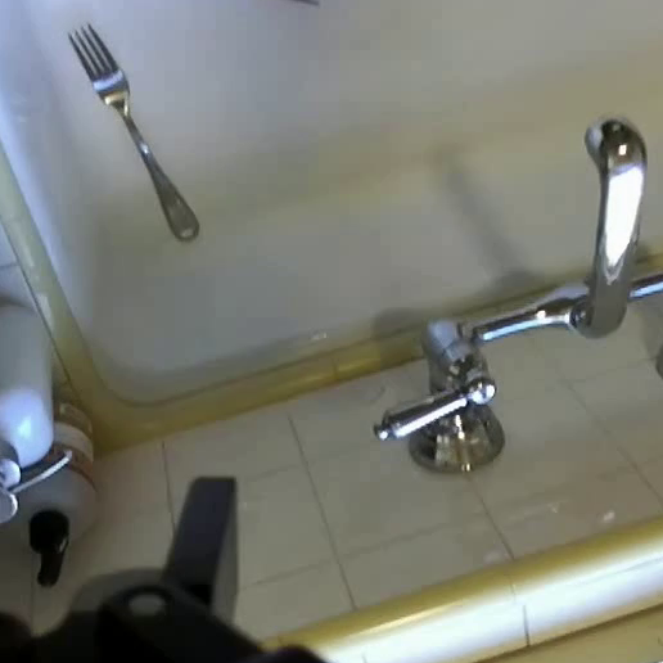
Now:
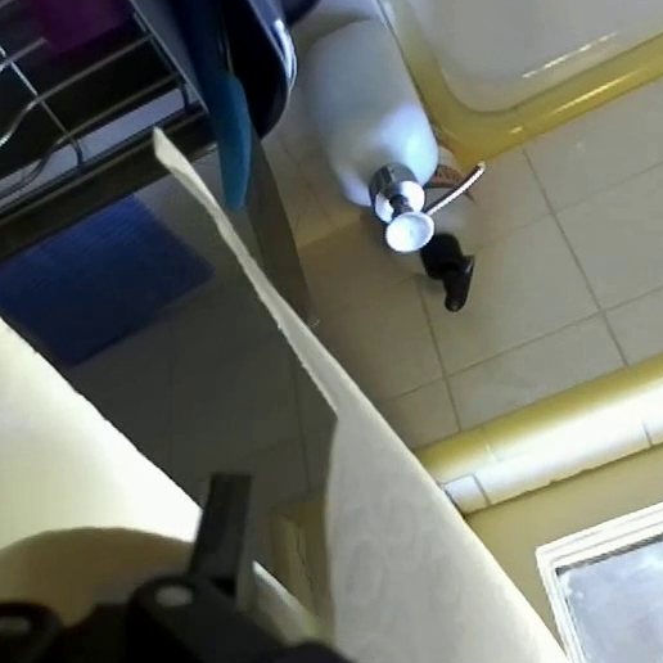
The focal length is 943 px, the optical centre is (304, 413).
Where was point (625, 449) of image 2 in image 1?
out of view
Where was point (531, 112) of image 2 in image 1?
[173, 410]
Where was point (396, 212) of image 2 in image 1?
out of view
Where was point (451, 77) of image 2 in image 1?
[102, 368]
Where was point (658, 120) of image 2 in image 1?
[276, 435]
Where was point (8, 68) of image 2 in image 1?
out of view
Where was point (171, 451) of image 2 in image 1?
out of view
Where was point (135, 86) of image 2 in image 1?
out of view
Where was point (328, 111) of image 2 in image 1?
out of view
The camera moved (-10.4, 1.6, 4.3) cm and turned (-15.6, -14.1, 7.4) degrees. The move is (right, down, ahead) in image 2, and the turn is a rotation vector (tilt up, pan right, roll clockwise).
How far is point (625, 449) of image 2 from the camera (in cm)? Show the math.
In image 1: out of view, so can't triangulate
Depth by eye ≈ 59.4 cm
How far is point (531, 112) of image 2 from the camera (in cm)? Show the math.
In image 1: (173, 410)
Lens distortion: small
Corrected for the turn = (173, 410) rotated by (15.6, 14.1, -7.4) degrees = (390, 149)
Parallax in x = 390 − 531 = -141 px
Pixels from centre = 390 − 304 = 86 px
Depth = (focal length × move right − pixels from centre × move ahead) ÷ parallax = (943 × (-10.4) − 86 × 4.3) ÷ (-141) = (-9807.2 − 369.8) ÷ (-141) = -10177 ÷ (-141) = 72.2 cm
